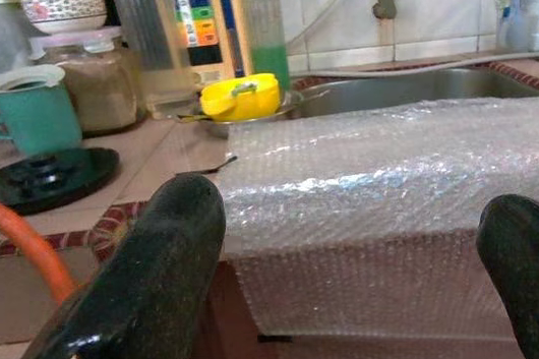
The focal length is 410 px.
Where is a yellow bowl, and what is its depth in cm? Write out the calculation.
Pixel: (246, 98)
Opposite edges: (201, 107), (279, 91)
Apparent size = sqrt((279 - 201)^2 + (107 - 91)^2) = 80 px
Actual size ≈ 10.7 cm
Distance from the camera = focal length * actual size / apparent size = 410 * 10.7 / 80 = 54.8 cm
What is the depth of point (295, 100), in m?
0.617
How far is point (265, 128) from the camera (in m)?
0.514
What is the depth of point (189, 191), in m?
0.091
